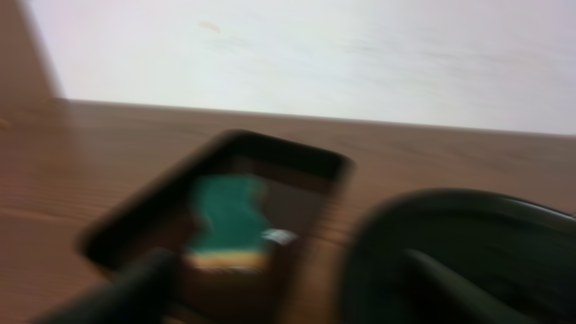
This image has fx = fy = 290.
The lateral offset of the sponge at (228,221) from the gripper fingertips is 0.062 m left.
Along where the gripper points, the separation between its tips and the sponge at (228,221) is 0.169 m.
